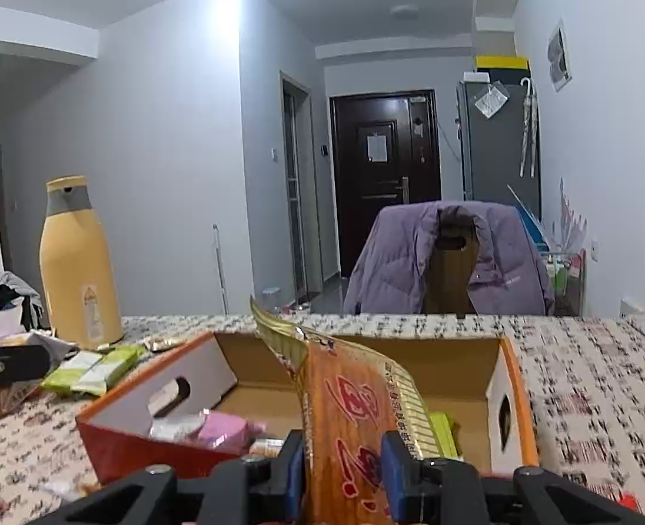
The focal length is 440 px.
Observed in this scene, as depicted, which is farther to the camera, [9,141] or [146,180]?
[9,141]

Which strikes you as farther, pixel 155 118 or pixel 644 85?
pixel 155 118

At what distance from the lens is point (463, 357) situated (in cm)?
41.8

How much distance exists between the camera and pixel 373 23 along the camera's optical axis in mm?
3955

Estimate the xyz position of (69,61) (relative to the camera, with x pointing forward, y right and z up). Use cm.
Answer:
(300.5, -213.7, 180.6)

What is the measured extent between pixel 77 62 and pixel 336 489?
410.2cm

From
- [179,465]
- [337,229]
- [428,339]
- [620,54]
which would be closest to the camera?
[179,465]

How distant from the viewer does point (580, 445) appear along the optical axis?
0.312 m

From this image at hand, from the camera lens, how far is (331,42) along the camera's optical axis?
445.2 cm

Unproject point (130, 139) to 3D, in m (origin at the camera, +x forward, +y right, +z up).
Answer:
(3.116, -1.489, 1.003)

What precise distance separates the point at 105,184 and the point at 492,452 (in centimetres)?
357.7

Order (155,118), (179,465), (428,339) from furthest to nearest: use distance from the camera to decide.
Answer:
(155,118) > (428,339) > (179,465)

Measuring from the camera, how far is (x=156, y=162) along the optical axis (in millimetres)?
3081

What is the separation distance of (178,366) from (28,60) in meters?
4.266

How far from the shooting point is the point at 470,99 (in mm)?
2912

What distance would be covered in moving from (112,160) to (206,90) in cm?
97.6

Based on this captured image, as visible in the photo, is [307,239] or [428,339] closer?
[428,339]

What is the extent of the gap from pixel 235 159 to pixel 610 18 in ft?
7.876

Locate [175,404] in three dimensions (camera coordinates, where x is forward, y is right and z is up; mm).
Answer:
(404, -149, -137)

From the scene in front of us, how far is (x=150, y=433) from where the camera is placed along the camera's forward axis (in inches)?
13.70

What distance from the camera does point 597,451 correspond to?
0.298m

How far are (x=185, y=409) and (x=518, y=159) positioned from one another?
9.970 feet

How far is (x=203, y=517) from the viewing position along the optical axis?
64 mm
